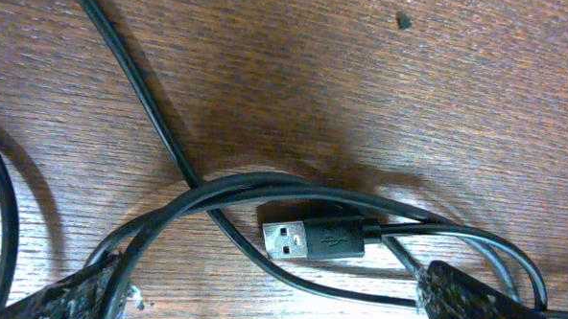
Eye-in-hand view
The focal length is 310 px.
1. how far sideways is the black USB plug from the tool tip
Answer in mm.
14 mm to the right
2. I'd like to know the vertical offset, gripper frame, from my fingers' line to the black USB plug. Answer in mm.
9 mm up
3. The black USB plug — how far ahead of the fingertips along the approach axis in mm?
5 mm
